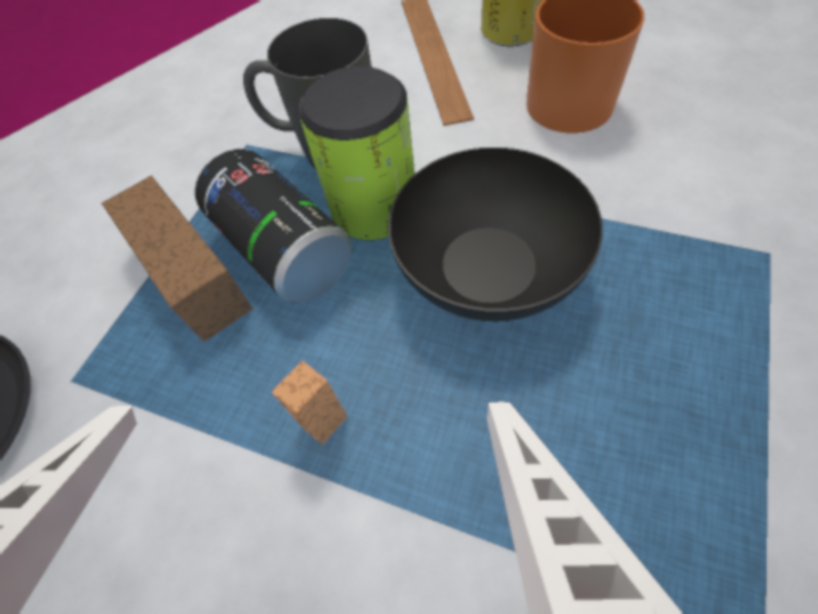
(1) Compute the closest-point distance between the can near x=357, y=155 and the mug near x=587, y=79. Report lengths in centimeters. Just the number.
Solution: 13.9
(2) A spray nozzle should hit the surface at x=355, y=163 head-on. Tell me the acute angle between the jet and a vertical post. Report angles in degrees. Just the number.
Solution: 90
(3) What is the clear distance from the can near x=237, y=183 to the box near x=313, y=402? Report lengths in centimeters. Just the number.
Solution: 7.1
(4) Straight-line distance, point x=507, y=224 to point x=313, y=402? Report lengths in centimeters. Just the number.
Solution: 21.0
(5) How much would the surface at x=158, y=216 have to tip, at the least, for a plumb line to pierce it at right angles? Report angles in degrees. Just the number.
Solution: 0
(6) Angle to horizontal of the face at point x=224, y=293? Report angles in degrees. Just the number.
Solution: 90
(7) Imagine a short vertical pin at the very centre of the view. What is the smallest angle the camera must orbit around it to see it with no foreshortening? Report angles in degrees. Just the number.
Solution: 59
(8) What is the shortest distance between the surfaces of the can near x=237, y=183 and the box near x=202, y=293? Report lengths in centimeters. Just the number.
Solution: 1.3
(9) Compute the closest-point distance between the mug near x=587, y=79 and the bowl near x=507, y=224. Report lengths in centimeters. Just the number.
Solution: 9.4
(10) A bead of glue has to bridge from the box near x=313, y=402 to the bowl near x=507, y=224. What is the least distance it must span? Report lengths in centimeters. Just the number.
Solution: 8.3
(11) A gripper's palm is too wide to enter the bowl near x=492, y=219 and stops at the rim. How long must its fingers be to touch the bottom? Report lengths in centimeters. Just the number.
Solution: 5.0
